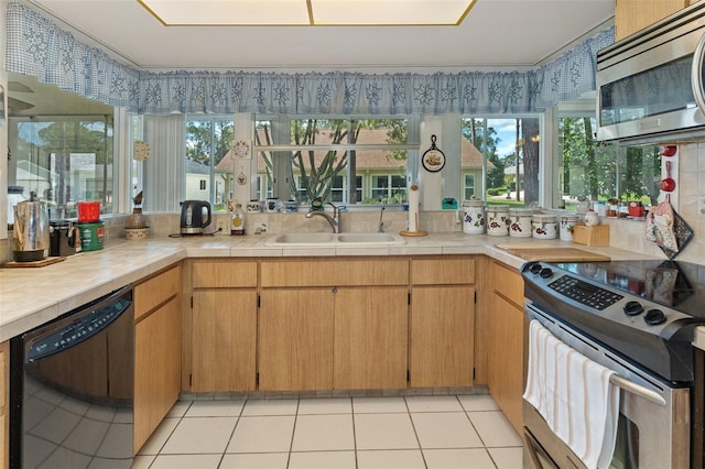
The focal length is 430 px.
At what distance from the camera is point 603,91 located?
1.74 metres

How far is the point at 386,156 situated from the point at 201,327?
5.84ft

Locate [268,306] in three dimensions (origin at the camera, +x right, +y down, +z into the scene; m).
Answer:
(-0.47, 0.40, 2.38)

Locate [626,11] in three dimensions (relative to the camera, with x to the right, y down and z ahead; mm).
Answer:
(1107, -902, 1721)

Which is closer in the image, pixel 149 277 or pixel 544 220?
pixel 149 277

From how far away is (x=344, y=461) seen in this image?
6.22 feet

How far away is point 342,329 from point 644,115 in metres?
1.72

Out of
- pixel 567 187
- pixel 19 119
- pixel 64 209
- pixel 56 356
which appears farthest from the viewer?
pixel 567 187

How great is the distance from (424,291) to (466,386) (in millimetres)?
640

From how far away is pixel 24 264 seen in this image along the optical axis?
1.76 m

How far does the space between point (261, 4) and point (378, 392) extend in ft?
7.06

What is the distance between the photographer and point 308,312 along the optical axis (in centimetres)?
240

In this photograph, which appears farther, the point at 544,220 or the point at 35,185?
the point at 544,220

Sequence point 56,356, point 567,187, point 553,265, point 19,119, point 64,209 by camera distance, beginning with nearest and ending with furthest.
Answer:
point 56,356
point 553,265
point 19,119
point 64,209
point 567,187

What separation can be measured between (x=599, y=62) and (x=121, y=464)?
2500 millimetres

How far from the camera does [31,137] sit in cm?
219

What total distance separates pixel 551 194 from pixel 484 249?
3.47 ft

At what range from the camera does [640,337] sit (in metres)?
1.06

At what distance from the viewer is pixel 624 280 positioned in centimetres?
142

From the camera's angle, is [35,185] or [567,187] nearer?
[35,185]

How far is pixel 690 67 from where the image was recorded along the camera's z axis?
1320 mm

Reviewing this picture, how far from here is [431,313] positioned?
245 centimetres

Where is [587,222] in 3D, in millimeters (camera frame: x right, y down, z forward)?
(1298, -64, 2350)
